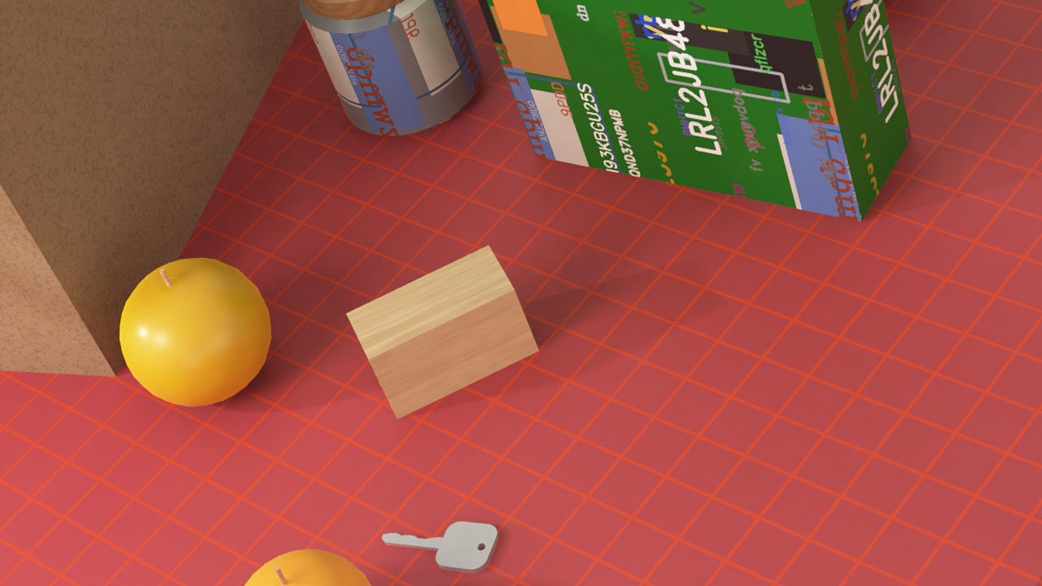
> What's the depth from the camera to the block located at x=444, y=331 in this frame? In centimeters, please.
106.8 cm
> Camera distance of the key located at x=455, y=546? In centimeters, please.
102.3 cm
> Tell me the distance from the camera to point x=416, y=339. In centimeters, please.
106.5 cm
